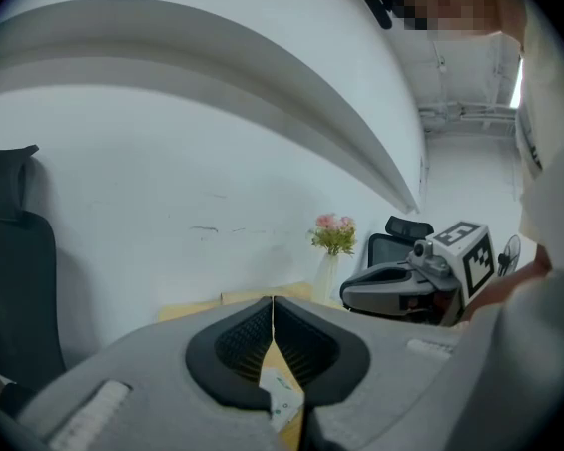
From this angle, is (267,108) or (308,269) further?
(308,269)

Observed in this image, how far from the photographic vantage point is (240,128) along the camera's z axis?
1.290 ft

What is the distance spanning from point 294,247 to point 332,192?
333 mm

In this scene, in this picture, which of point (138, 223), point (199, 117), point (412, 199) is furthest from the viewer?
point (412, 199)

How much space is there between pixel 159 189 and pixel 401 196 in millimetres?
2211

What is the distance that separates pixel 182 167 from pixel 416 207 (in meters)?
2.922

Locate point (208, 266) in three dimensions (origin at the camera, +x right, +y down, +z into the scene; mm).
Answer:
(-226, 128, 425)

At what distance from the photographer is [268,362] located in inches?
11.25

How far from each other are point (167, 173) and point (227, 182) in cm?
16.4

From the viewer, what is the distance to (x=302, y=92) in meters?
0.415

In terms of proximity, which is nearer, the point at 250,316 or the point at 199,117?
the point at 250,316

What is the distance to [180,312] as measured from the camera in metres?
0.358

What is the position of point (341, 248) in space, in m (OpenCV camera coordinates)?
(0.195, 0.077, 0.471)

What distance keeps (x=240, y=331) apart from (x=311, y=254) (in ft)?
2.195

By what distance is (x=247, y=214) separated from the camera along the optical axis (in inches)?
18.46

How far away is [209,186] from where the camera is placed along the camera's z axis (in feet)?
1.257

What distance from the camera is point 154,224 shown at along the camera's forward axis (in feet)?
1.038

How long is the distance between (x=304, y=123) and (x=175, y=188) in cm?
51.9

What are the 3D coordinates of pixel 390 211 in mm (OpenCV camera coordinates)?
(1137, -149, 1384)

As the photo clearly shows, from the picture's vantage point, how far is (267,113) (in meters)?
0.429

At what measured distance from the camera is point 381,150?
0.692 metres

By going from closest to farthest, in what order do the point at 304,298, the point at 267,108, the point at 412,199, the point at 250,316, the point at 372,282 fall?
the point at 250,316 < the point at 372,282 < the point at 267,108 < the point at 304,298 < the point at 412,199
